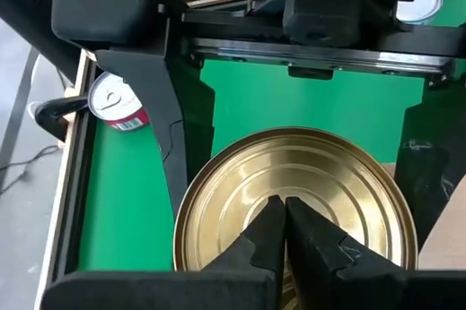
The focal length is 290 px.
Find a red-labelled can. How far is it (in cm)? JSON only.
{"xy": [114, 103], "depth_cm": 31.8}
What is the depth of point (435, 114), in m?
0.102
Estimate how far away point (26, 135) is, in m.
1.362
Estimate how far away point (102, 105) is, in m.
0.318
